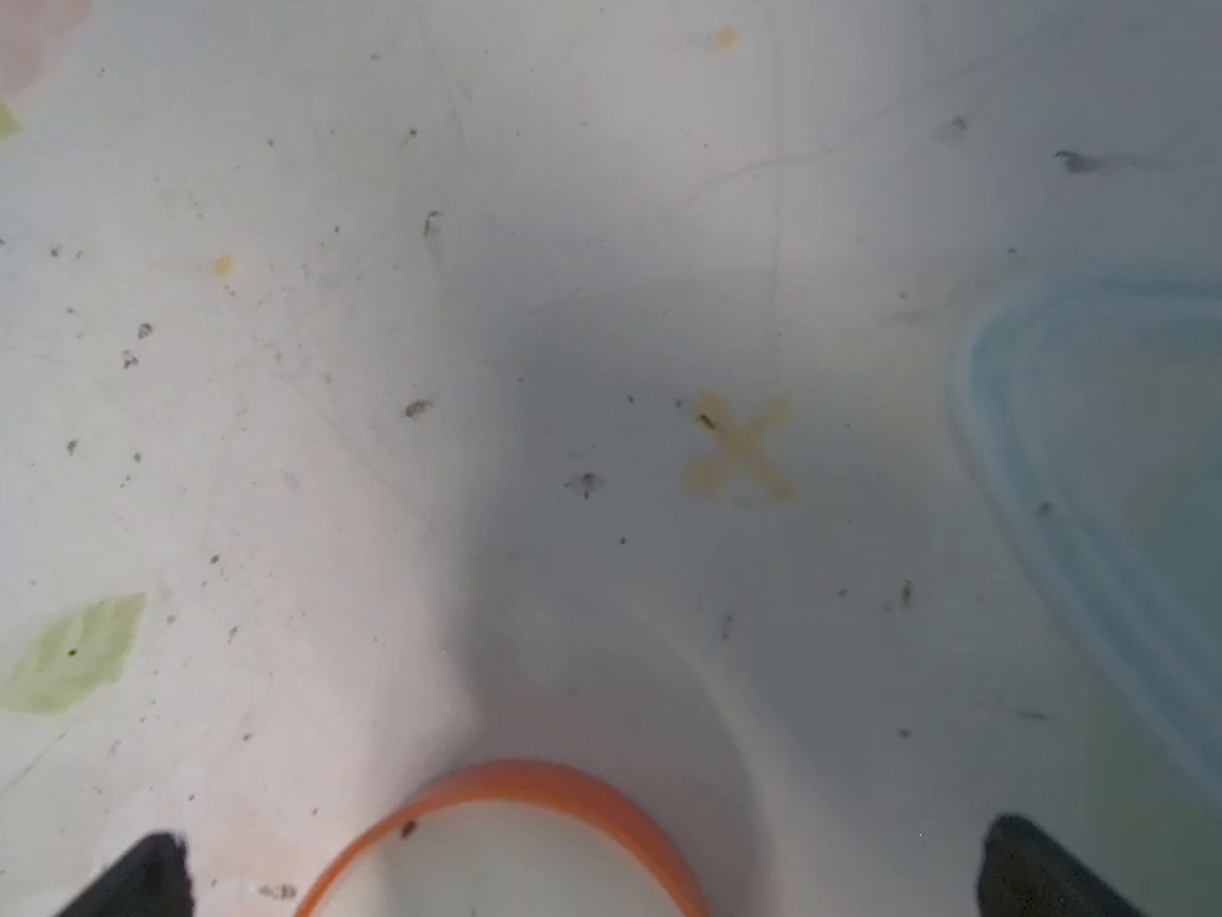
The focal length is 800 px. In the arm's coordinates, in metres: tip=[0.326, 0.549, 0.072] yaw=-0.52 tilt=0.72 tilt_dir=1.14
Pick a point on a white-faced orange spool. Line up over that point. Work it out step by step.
White-faced orange spool: at (518, 852)
Going straight down, the gripper lands at: (586, 791)
Offset right in the picture ~ -0.010 m
Offset up in the picture ~ -0.008 m
Picture right, in the arm's axes = (cos(yaw), sin(yaw)) = (cos(-0.52), sin(-0.52)) = (0.868, -0.497)
Picture up, in the arm's axes = (-sin(yaw), cos(yaw)) = (0.497, 0.868)
Move = offset right * picture right + offset up * picture up = -0.010 * (0.868, -0.497) + (-0.008) * (0.497, 0.868) = (-0.013, -0.002) m
Target = tip + move = (0.326, 0.549) + (-0.013, -0.002) = (0.313, 0.547) m
Distance to move = sqrt((-0.013)**2 + (-0.002)**2) = 0.013 m
Lined up before moving (within 0.02 m)? 0.013 < 0.02, so yes
